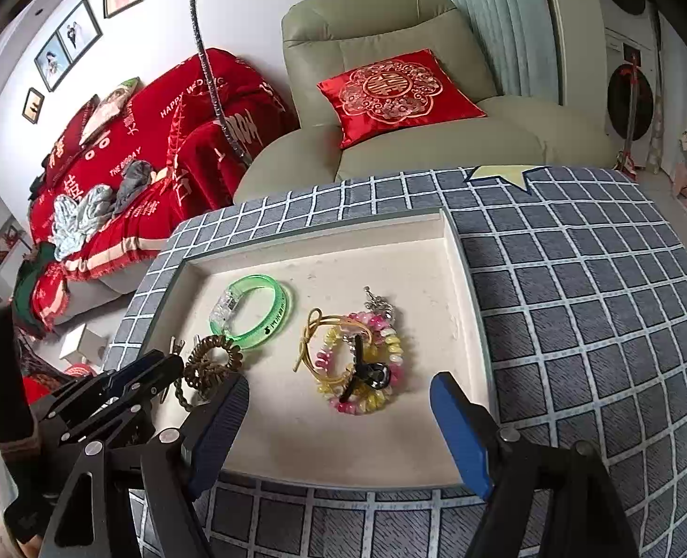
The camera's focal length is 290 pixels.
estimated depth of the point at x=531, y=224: 10 inches
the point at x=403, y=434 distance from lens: 6 inches
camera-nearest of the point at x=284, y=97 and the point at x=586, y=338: The point at x=586, y=338
